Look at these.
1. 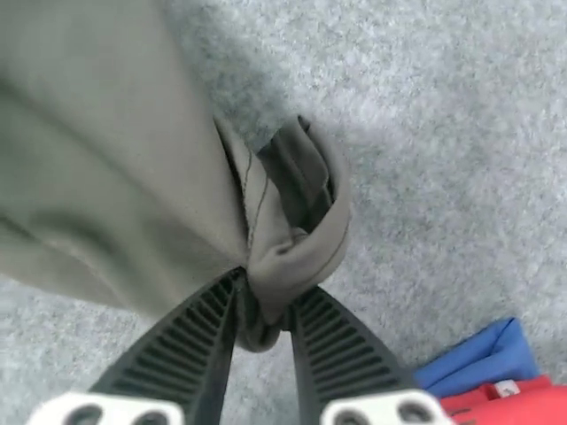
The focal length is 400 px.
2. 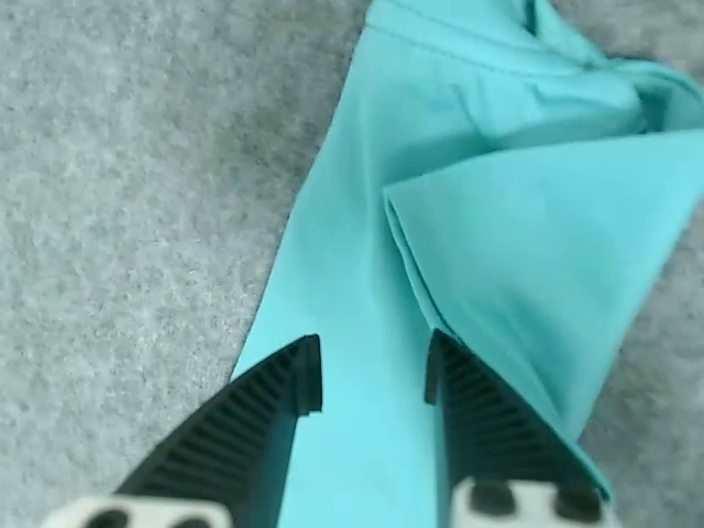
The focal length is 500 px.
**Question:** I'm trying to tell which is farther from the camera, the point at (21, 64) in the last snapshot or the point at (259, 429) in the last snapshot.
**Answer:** point at (21, 64) in the last snapshot

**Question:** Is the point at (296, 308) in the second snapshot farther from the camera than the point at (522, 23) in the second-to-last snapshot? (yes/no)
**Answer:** no

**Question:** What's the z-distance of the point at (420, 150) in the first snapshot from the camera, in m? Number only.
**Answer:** 0.226

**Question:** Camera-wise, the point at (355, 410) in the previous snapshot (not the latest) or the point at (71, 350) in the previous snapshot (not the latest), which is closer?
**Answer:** point at (355, 410) in the previous snapshot (not the latest)

